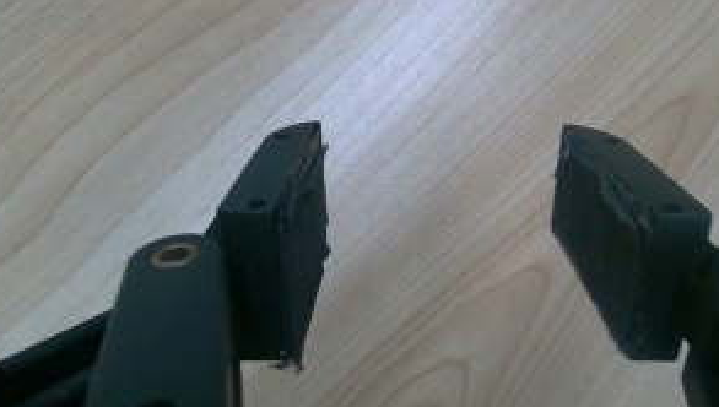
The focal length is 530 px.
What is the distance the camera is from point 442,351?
0.494 feet

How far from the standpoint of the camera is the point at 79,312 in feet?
0.502

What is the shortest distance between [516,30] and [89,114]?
5.43 inches

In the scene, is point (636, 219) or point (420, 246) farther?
point (420, 246)

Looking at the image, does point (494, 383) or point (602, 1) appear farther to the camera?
point (602, 1)

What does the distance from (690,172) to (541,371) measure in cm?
8.1

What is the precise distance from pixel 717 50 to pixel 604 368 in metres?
0.118

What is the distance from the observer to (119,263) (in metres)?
0.156

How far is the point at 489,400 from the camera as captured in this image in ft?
0.484

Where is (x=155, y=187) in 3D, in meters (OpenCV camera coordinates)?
(-0.059, -0.005, 0.161)

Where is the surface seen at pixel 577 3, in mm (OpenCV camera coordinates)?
(77, -70, 177)

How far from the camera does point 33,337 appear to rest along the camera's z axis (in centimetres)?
15.2

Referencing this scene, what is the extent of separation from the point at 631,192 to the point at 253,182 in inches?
2.33

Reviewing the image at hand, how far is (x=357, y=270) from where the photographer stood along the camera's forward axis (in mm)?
156

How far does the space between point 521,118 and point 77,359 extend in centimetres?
13.7

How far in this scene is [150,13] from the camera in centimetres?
17.4

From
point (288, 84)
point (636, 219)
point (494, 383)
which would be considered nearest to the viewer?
point (636, 219)

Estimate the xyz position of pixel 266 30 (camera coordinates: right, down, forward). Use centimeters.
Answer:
(-3.0, -5.6, 17.3)

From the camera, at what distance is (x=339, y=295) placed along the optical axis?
154mm

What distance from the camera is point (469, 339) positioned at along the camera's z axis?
151 millimetres

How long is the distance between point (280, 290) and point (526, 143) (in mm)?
110

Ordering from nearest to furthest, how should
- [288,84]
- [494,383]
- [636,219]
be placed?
[636,219] < [494,383] < [288,84]
